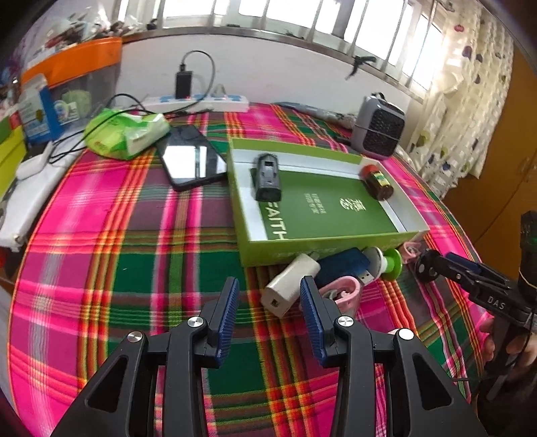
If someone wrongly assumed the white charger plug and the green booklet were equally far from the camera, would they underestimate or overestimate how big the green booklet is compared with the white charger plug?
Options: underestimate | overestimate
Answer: underestimate
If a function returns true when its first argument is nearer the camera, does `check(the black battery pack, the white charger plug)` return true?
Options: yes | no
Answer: no
